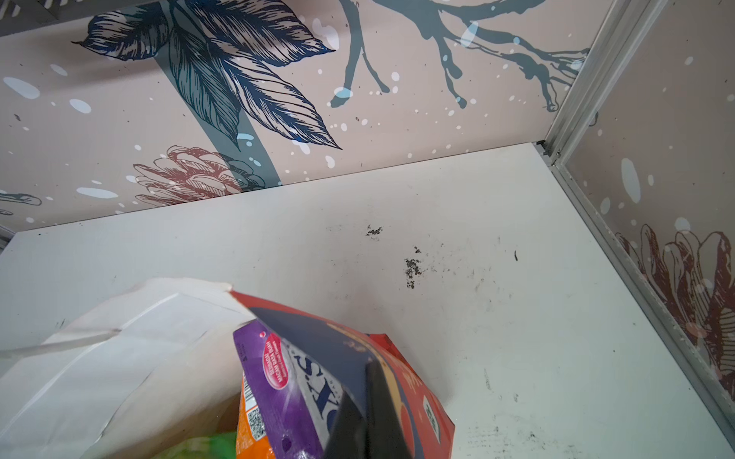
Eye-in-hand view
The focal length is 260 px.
Tell me how far into the scene point (148, 198) sits, measured from the camera. 54.8cm.
Tell me how far into the scene point (579, 106) sits, measured from the camera. 44.8cm.
Tell me how far into the scene point (671, 362) sits, measured from the camera. 30.8cm.
Tell me how far into the scene point (628, 156) sits, measured from the camera. 39.4cm.
Tell me how far into the scene point (351, 260) sits, measured from the camera. 42.8cm.
Tell me how far into the scene point (209, 142) sits, measured from the camera. 46.7cm.
what depth is point (446, 27) at 36.2cm.
Not the pixel distance, the real one: how far is point (579, 106) from point (671, 362)? 37.6cm.
